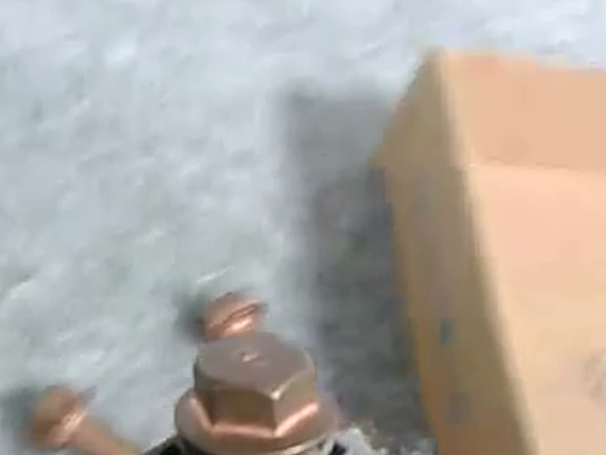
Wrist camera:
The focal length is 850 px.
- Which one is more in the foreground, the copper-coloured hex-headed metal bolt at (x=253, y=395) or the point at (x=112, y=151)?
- the copper-coloured hex-headed metal bolt at (x=253, y=395)
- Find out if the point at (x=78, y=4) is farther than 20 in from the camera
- no
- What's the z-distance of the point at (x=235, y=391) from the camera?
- 4.3 in
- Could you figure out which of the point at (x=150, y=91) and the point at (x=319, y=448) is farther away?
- the point at (x=150, y=91)
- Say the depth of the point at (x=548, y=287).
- 12.5 in
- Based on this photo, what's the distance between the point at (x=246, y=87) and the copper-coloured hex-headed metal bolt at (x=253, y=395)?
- 9.9 in
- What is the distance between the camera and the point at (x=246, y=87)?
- 13.6 in
